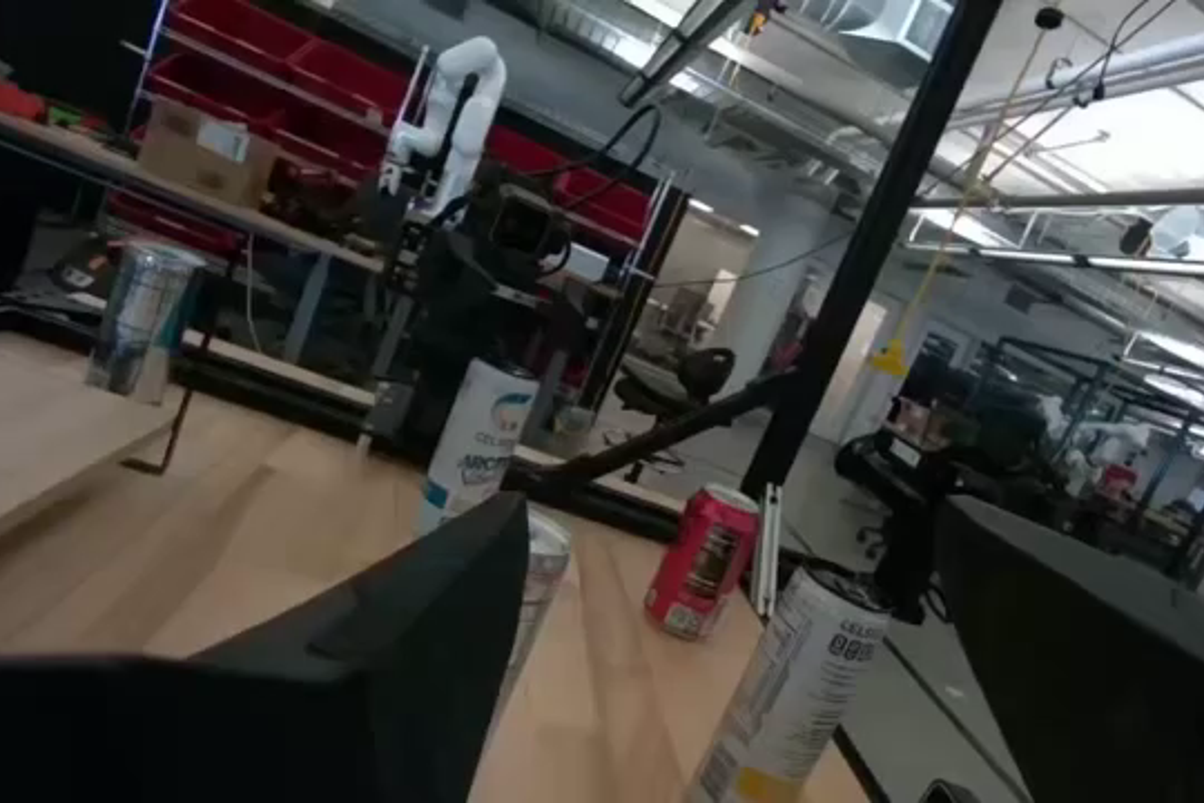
Q: If the arm on the image's left takes whichever of the two is further left, which does it take, the silver can near (146, 313) or the white can near (482, 431)?
A: The silver can.
Q: Tap the silver can near (146, 313) on its side farthest from the red can near (705, 560). Does it scoot left or right as the camera sees it?
A: Right.
Q: In a mirrored copy of the camera image, which side of the red can near (705, 560) would the white can near (482, 431) appear on: right or left?
A: Right.
Q: Suppose the wrist-camera picture is spun 180 degrees. Of the white can near (482, 431) or the red can near (705, 560), which ends up closer to the image's top?
A: The red can.
Q: If rows were numbered upward starting from the bottom edge, which of the red can near (705, 560) or the silver can near (146, 313) would be in a lower-numbered row?
A: The red can.
